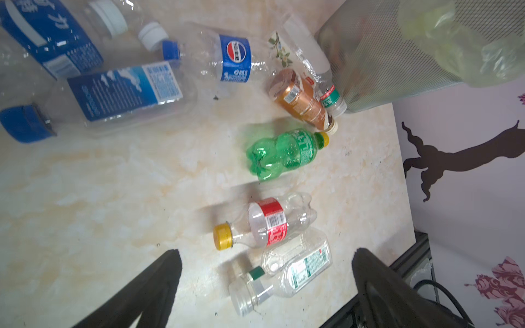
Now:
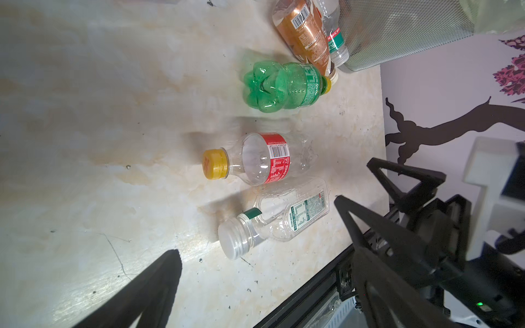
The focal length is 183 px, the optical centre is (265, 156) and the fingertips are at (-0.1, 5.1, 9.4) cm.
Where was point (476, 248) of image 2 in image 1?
out of view
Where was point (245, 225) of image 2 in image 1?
[249, 286]
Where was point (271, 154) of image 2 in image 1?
[269, 224]
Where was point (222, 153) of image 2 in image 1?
[226, 228]
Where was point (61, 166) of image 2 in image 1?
[114, 253]
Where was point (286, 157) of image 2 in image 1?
[283, 224]
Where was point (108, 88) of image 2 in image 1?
[143, 188]
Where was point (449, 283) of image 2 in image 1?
out of view
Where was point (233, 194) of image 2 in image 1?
[242, 252]
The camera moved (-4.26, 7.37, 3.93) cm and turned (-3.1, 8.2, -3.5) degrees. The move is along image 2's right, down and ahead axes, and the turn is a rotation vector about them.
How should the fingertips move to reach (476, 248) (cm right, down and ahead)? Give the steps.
Same point in image 1: out of view, so can't triangulate
Estimated depth ≈ 15.4 cm
Right of the camera ≈ 17.8 cm
Down from the camera ≈ 7.3 cm
From the fingertips = (right, down, depth) − fingertips = (17.8, 7.3, 15.4) − (-0.1, 5.1, 9.4) = (17.9, 2.2, 6.0) cm
Between the fingers? no
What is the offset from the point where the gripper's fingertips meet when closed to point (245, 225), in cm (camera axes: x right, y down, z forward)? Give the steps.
Same point in image 1: (249, 286)
Lens distortion: small, but non-square pixels can throw off triangulation
Estimated depth ≈ 20.8 cm
Right of the camera ≈ -2.2 cm
Down from the camera ≈ 7.4 cm
From the fingertips = (right, down, depth) − fingertips = (-2.2, 7.4, 20.8) − (-0.1, 5.1, 9.4) = (-2.1, 2.3, 11.4) cm
Between the fingers? no
